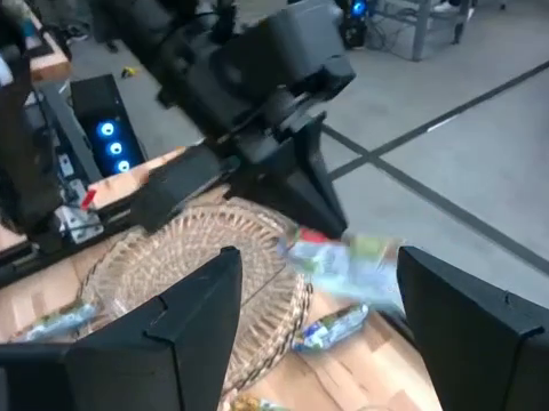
Please report the distance between the lens and the surface at (94, 81).
7.0 feet
Pick the farther one: the surface at (413, 22) or the surface at (424, 193).
The surface at (413, 22)
Guess how far the surface at (350, 131) is from the lens.
8.2 feet
Is the surface at (455, 46) in front of the surface at (89, 312), as seen from the camera? (Y/N)
N
distance camera the surface at (464, 125)
8.0 feet
How far is the surface at (455, 46) from the surface at (89, 312)?
12.9 feet
Any idea how far the surface at (424, 193) is from the surface at (464, 125)?
2.7 feet
